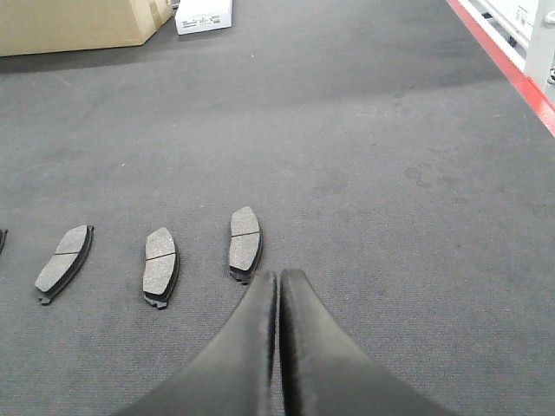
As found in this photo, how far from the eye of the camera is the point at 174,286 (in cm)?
45.4

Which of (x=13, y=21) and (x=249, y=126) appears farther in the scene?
(x=13, y=21)

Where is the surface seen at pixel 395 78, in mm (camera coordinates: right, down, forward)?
(210, -207, 765)

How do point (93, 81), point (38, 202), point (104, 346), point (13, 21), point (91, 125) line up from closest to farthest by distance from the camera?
point (104, 346) < point (38, 202) < point (91, 125) < point (93, 81) < point (13, 21)

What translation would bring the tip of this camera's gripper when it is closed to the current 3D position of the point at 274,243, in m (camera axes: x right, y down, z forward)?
(-0.003, 0.025, 0.363)

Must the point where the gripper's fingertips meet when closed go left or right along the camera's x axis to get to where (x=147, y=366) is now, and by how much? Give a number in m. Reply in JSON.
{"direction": "left", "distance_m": 0.115}

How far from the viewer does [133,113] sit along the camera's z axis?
792 mm

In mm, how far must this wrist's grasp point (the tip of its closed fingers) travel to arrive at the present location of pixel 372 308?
306

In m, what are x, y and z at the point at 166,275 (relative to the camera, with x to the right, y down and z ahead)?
(-0.116, 0.084, 0.453)

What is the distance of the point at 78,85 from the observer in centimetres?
93.3

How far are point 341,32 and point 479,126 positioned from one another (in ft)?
1.559

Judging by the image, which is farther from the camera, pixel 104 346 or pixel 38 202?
pixel 38 202

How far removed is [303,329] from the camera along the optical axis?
8.6 cm

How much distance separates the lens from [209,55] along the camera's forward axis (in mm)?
973

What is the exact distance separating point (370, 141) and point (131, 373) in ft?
1.388

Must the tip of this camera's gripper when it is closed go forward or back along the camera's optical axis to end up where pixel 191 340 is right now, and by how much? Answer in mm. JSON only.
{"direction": "forward", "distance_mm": 283}

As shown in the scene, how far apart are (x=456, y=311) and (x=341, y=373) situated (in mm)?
361

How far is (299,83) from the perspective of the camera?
2.626 feet

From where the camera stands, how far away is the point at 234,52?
967mm

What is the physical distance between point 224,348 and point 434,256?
40.2 cm

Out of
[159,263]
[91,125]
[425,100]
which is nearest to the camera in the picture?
[159,263]

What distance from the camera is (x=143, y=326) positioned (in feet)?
1.385

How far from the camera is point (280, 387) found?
1.175 ft

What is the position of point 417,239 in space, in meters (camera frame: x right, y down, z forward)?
(0.150, 0.047, 0.462)

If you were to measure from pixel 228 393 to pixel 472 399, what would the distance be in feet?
1.095

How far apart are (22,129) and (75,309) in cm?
49.8
